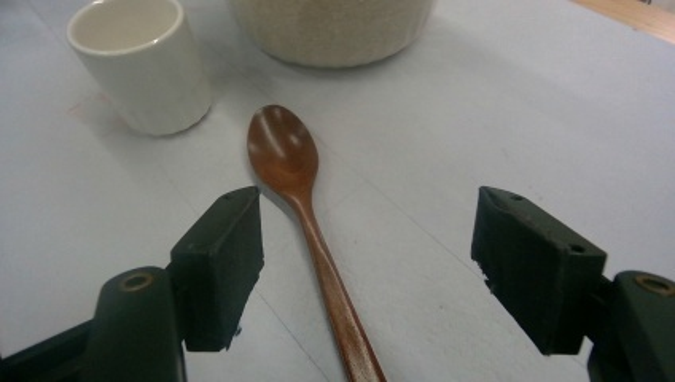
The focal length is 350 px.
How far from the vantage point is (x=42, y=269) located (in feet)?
0.613

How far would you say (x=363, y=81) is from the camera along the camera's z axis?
26.9 centimetres

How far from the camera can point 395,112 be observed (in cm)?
25.2

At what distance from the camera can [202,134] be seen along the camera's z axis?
23.9 cm

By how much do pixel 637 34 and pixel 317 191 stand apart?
32.7cm

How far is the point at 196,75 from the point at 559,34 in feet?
1.013

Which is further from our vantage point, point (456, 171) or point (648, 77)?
point (648, 77)

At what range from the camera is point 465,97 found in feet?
0.857

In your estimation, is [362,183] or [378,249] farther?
[362,183]

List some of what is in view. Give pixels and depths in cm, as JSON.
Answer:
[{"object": "cup", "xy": [140, 64], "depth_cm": 18.7}]

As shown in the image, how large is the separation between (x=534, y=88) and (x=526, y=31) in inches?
3.03

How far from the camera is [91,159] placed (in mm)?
227

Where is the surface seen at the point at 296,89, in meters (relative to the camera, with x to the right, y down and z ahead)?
(-0.031, -0.077, 0.264)

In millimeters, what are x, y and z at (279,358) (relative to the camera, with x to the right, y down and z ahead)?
(-28, 81, 166)

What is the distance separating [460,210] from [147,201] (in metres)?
0.191

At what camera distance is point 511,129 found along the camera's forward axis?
0.245 m

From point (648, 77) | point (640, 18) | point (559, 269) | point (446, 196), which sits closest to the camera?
point (559, 269)

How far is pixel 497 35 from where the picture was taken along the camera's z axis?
304mm
